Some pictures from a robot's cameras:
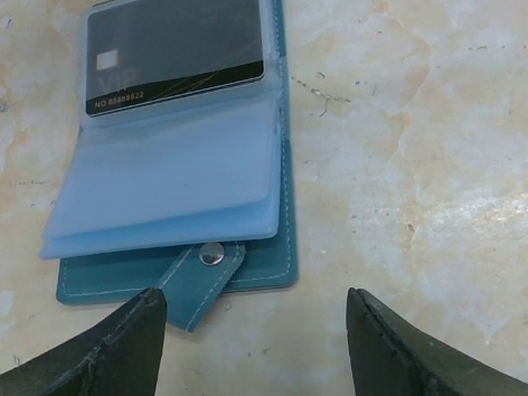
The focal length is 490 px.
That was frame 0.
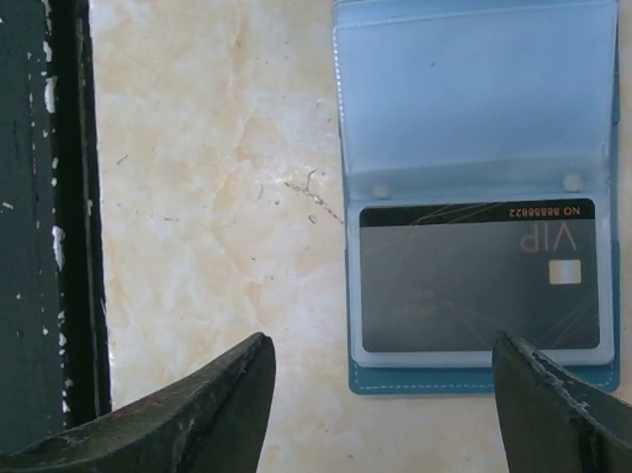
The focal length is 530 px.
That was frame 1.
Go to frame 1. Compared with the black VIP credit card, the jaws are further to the left in the image.
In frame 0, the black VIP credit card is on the left.
